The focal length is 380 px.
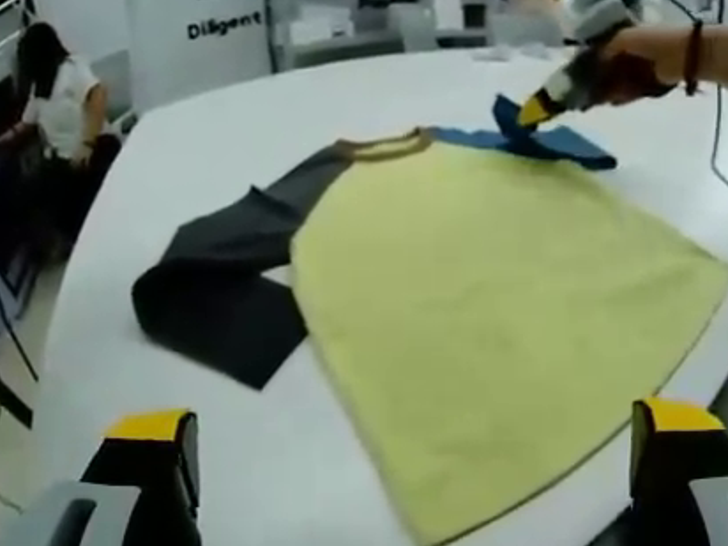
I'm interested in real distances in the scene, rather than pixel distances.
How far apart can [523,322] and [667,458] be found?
0.622 ft

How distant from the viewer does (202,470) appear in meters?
0.186

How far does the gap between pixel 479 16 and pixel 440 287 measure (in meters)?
3.269

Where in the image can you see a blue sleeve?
(555, 147)

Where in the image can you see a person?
(66, 106)

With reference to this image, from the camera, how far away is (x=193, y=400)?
22.4 centimetres

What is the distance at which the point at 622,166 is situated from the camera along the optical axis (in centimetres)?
40.2

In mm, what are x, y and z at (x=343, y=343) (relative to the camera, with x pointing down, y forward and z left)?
(47, 249, 14)

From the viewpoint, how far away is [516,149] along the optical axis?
432 millimetres

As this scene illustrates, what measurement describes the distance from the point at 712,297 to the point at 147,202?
646mm

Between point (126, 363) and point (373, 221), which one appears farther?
point (373, 221)

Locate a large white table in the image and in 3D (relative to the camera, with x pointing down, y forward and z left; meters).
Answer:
(211, 168), at (-0.144, 0.496, 0.224)

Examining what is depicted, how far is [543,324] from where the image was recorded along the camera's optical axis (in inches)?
9.43

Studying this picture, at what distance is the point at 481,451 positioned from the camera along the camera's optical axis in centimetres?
18.1

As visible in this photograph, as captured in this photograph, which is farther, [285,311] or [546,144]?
[546,144]

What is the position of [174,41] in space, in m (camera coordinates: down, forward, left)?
(-1.502, 1.960, 1.357)

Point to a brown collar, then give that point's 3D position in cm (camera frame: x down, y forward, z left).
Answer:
[391, 147], at (-16.3, 46.9, -3.4)

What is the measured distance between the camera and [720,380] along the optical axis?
0.167 meters

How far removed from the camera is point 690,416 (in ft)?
0.218

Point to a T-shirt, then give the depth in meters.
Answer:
(502, 292), 0.267 meters

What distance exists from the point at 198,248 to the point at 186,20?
2.517 meters

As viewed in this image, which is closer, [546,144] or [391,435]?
[391,435]

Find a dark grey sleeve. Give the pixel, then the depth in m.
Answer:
(219, 292), 0.292 m
